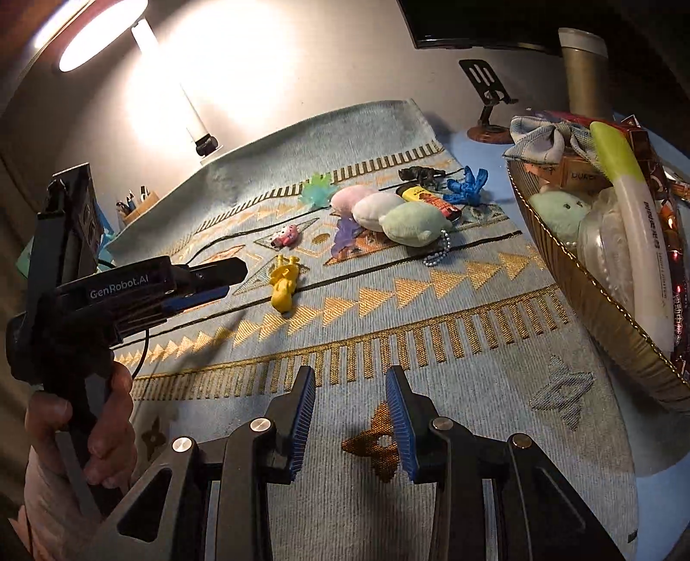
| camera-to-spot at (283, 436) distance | 0.073 m |
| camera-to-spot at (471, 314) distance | 0.150 m |
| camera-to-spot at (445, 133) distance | 0.363 m |
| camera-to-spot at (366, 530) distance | 0.093 m |
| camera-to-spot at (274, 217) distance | 0.322 m |
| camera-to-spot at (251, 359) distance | 0.186 m |
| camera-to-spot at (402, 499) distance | 0.099 m |
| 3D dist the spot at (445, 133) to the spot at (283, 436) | 0.478 m |
